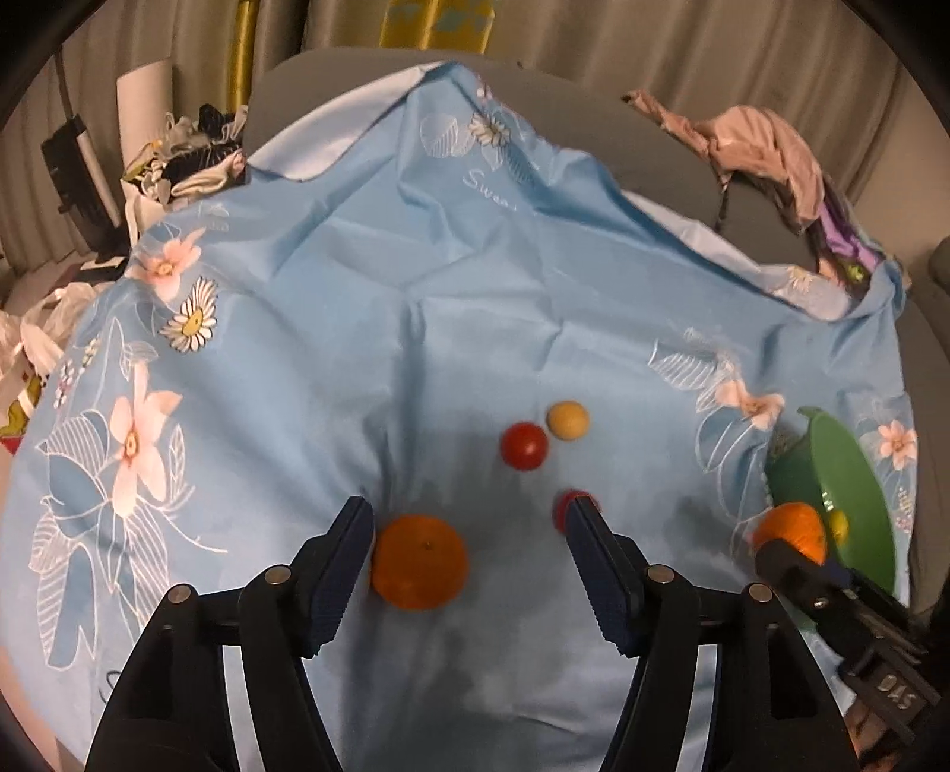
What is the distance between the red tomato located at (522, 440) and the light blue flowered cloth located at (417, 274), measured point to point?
It comes to 171 mm.
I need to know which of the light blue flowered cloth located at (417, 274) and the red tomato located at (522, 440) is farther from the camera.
The light blue flowered cloth, I'd say.
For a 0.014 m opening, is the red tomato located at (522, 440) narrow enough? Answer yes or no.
no
